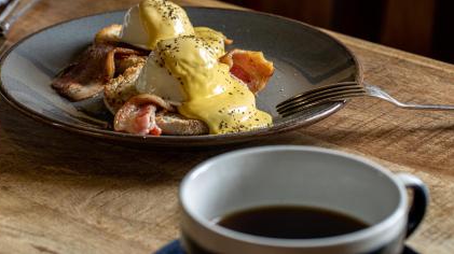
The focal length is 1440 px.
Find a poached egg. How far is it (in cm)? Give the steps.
Pixel: (201, 83)
Endpoints: (153, 50), (261, 127)
Size in pixels = sqrt((261 - 153)**2 + (127 - 50)**2) = 133 px
Real size ~ 8.8 cm
Depth = focal length * real size / size in pixels = 1440 * 8.8 / 133 = 95.3 cm
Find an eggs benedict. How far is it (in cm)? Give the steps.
Pixel: (168, 74)
Endpoints: (65, 68), (259, 89)
Size in pixels = sqrt((259 - 65)**2 + (89 - 68)**2) = 195 px
Real size ~ 13.1 cm
Depth = focal length * real size / size in pixels = 1440 * 13.1 / 195 = 96.7 cm
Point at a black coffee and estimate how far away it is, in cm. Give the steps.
Pixel: (291, 222)
Endpoints: (217, 221), (367, 225)
Size in pixels = sqrt((367 - 217)**2 + (225 - 221)**2) = 150 px
Real size ~ 7.8 cm
Depth = focal length * real size / size in pixels = 1440 * 7.8 / 150 = 74.9 cm
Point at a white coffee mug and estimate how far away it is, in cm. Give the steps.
Pixel: (298, 188)
Endpoints: (179, 197), (427, 201)
Size in pixels = sqrt((427 - 179)**2 + (201 - 197)**2) = 248 px
Real size ~ 13.0 cm
Depth = focal length * real size / size in pixels = 1440 * 13.0 / 248 = 75.5 cm
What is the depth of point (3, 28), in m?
1.151
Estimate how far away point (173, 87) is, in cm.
95.5
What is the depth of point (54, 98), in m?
1.012
